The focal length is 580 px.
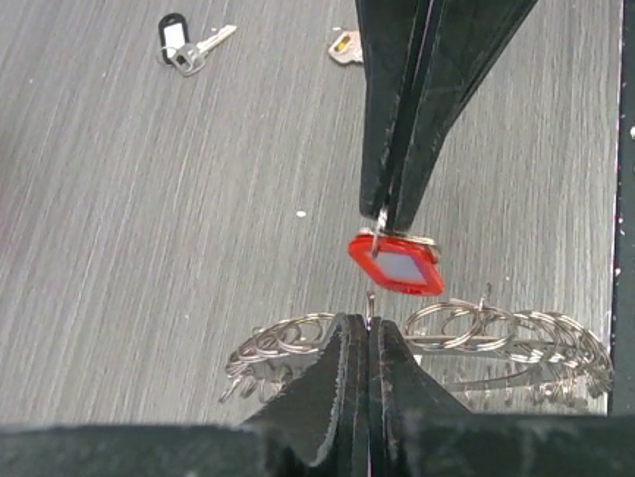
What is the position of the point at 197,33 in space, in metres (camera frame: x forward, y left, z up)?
(0.449, 0.089, 0.154)

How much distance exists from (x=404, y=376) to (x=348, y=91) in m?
0.320

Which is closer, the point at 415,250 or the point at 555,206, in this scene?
the point at 415,250

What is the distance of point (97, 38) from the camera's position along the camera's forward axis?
18.67 inches

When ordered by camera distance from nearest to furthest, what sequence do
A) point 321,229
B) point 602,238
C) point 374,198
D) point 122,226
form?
point 374,198, point 602,238, point 321,229, point 122,226

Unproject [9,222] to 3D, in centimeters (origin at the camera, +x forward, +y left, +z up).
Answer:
(43.3, 21.8, 1.1)

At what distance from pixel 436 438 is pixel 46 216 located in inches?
17.29

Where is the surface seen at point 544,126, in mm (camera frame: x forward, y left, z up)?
(345, -140, 69)

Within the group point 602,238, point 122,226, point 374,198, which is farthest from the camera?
point 122,226

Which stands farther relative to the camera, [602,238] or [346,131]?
[346,131]

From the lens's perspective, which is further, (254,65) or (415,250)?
(254,65)

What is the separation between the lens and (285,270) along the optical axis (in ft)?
1.180

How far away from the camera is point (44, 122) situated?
1.502ft

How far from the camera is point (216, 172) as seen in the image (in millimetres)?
399

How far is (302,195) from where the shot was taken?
0.375 metres

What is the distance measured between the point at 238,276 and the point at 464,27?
0.919ft

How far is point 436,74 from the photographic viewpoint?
11.2cm

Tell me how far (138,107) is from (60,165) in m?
0.070

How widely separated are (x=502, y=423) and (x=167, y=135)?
1.358 feet

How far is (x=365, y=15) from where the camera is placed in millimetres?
110

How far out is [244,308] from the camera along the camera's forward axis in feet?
1.176

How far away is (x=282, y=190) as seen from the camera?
381mm

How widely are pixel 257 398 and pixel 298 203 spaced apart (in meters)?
0.123
